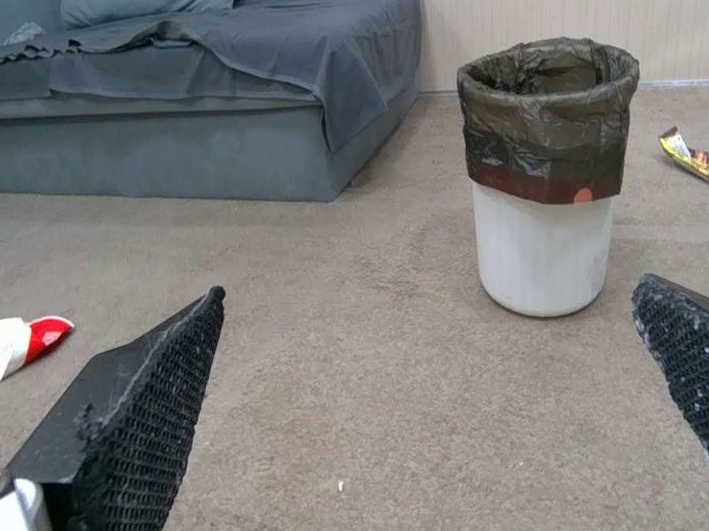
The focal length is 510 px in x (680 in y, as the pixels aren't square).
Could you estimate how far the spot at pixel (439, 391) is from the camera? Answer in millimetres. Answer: 648 millimetres
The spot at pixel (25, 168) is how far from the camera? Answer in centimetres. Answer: 148.7 centimetres
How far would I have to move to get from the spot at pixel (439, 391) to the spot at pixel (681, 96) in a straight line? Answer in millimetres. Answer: 1241 millimetres
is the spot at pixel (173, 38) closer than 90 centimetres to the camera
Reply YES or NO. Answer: NO
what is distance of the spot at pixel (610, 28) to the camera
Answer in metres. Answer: 1.507 metres
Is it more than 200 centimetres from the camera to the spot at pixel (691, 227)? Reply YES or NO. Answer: NO
